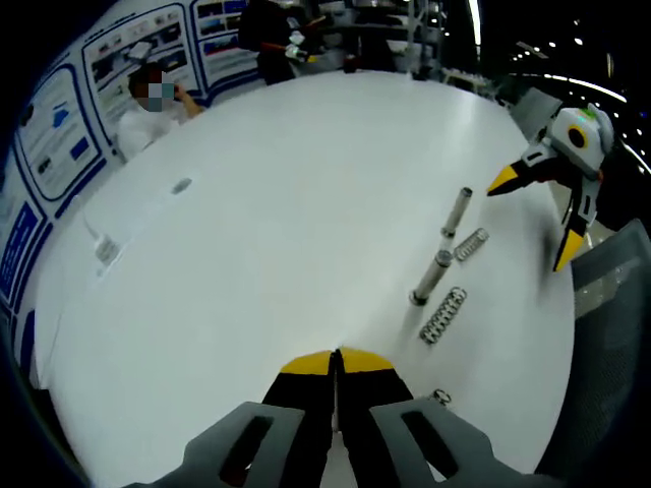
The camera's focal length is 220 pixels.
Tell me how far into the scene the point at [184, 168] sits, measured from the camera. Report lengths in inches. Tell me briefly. Around 13.2 in.
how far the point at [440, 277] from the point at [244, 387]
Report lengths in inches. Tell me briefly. About 6.3 in apart.
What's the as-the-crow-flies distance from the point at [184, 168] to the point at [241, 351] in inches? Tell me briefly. Roughly 14.8 in.
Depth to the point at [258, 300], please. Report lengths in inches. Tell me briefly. 6.7 in or so.
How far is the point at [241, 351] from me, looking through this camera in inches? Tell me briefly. Roughly 5.7 in from the viewpoint.
